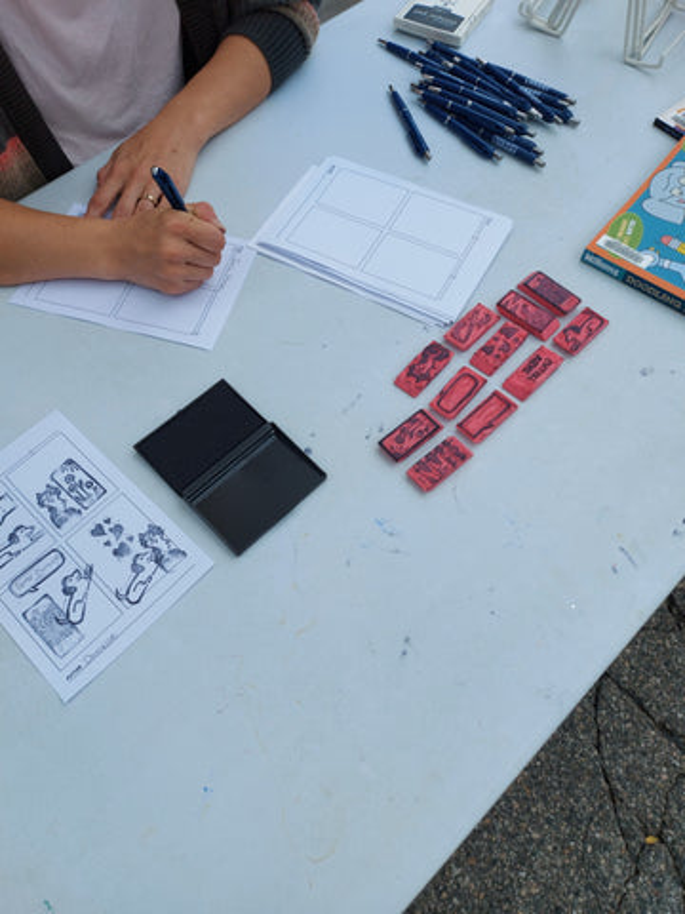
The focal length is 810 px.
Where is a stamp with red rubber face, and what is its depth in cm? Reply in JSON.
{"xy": [438, 463], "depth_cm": 76.6}
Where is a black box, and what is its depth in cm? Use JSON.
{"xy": [231, 465], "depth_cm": 77.5}
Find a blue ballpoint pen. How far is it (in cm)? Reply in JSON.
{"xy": [469, 94], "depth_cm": 98.4}
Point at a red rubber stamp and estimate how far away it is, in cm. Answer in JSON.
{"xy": [528, 315], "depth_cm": 83.7}
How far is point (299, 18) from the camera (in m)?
1.002
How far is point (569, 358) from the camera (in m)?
0.823
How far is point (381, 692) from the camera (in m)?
0.682
